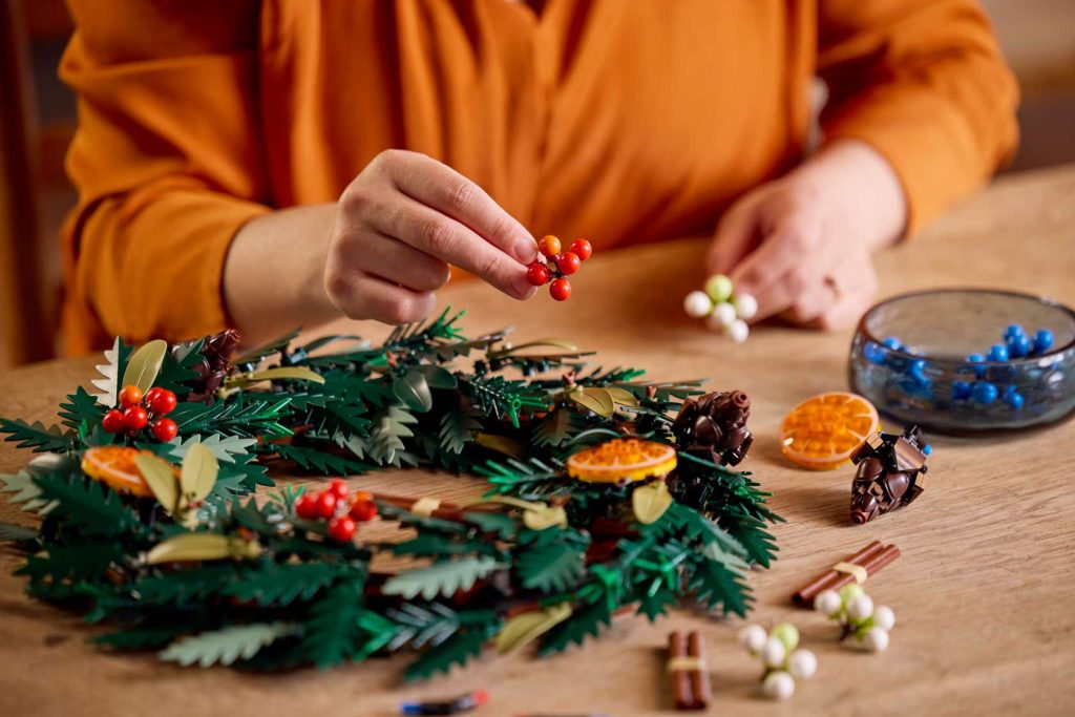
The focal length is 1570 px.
Q: Tell me if the cinnamon stick bundle at 847,576 is beyond 30 cm from the camera.
A: yes
Q: Work out whether the spot at pixel 848,427 or the green leaf piece at 226,644 is the more distant one.
A: the spot at pixel 848,427
Q: What's the depth of the lego orange slice at 622,461 in this frame?
A: 71.9 cm
